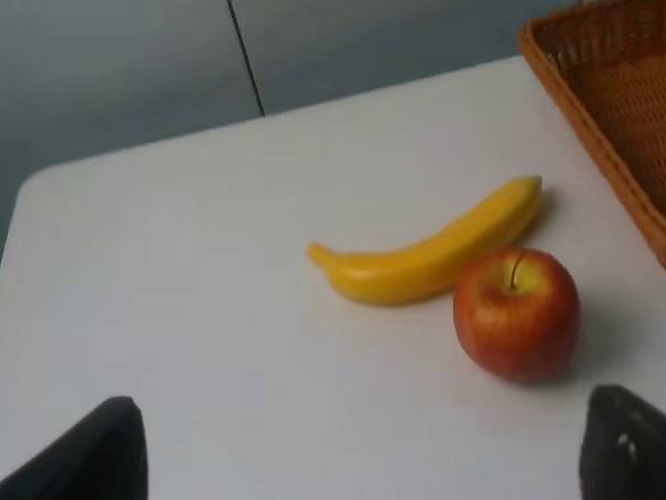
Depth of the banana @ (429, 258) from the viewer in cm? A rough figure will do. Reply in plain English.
I'd say 49 cm.
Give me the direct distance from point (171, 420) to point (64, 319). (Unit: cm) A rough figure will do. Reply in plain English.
Just about 14 cm.
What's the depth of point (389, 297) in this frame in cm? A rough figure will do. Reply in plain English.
It's roughly 49 cm from the lens.
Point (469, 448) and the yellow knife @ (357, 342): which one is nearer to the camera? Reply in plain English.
I can't find the yellow knife in this picture.
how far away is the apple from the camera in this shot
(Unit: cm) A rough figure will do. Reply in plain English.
Its depth is about 40 cm.
